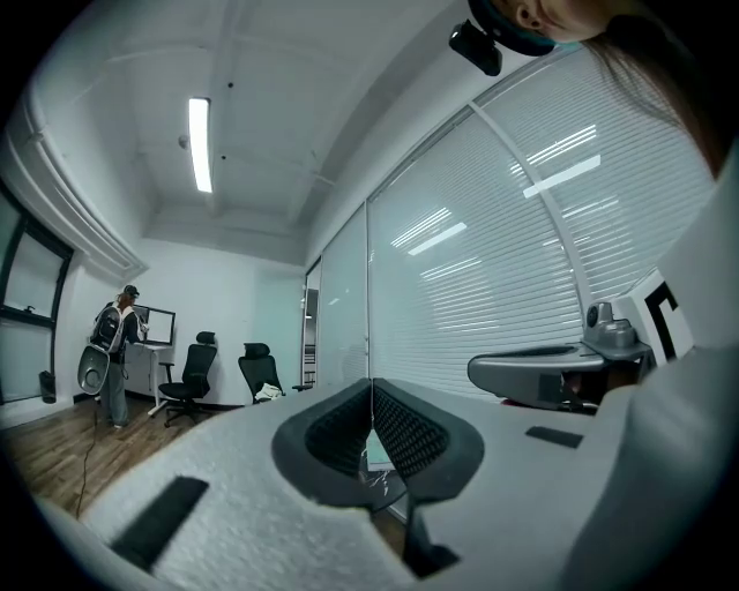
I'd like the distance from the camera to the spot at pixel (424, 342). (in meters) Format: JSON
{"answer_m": 0.82}
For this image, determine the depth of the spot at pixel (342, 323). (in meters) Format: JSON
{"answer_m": 1.54}
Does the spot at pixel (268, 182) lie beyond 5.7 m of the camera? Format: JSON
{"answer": false}
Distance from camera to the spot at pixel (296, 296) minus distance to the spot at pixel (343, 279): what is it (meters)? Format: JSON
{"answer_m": 1.36}
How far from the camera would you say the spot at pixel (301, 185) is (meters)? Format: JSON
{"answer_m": 2.37}
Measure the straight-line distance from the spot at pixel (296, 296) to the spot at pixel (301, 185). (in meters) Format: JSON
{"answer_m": 1.88}
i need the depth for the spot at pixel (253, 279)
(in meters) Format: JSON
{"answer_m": 2.64}
